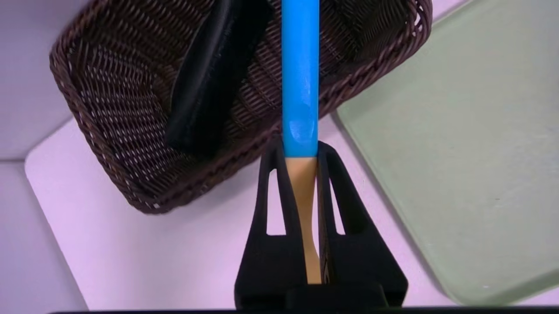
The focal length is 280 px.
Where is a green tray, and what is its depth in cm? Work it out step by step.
Location: (451, 123)
Edge pixels: (448, 17), (448, 294)
Span in the image = 294 - 17 = 277 px
True span ≈ 28.2 cm
Distance from the camera = focal length × true span / span in the image = 280 × 28.2 / 277 = 28.5 cm
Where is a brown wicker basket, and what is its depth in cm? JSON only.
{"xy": [119, 48], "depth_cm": 29.0}
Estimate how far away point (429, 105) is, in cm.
28.8
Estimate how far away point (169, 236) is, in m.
0.366
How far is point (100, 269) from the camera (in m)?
0.394
